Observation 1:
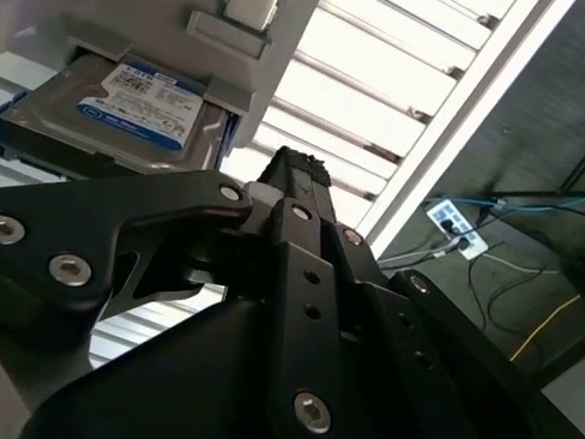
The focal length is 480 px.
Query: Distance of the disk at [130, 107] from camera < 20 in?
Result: Yes
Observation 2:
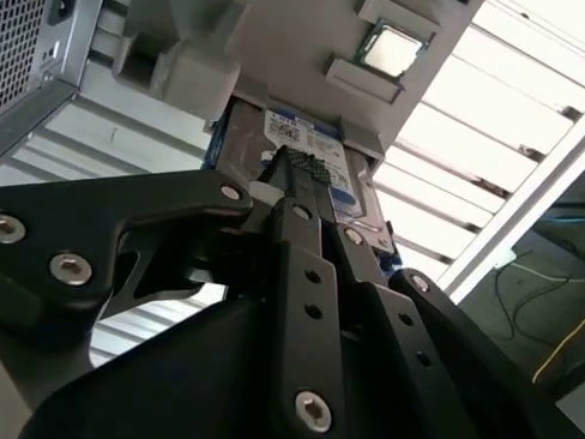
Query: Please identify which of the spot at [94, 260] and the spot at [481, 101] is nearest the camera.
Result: The spot at [94, 260]
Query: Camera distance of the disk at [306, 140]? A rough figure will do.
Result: 12 in
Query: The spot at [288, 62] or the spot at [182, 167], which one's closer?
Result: The spot at [288, 62]
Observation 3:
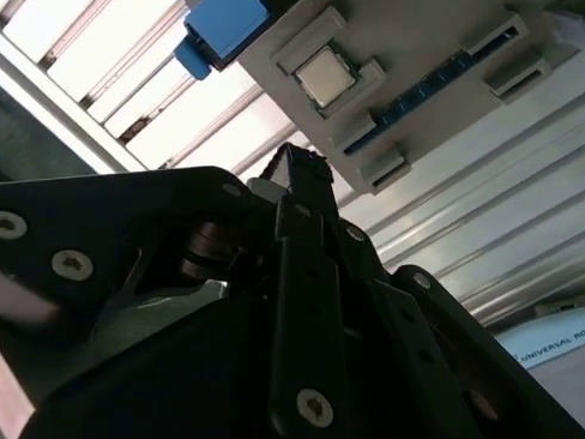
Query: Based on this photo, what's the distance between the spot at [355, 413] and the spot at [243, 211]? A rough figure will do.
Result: 2 in
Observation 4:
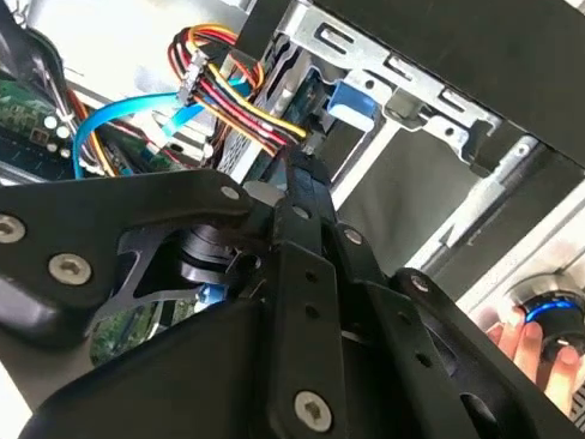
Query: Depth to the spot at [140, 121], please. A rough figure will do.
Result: 10 in
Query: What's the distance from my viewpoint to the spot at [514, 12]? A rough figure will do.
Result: 5 in
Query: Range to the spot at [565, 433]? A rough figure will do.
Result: 4 in
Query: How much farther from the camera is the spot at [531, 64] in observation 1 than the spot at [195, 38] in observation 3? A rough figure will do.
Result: 39 in
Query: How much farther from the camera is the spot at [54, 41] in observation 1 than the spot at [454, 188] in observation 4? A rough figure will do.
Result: 5 in
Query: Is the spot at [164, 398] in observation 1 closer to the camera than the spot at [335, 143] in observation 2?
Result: Yes
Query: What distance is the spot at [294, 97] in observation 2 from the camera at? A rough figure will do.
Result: 14 in
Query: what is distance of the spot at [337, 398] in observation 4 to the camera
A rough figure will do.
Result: 3 in
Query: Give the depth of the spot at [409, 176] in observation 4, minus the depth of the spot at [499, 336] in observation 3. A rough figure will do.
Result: -7 in
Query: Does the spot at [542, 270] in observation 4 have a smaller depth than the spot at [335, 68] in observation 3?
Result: No
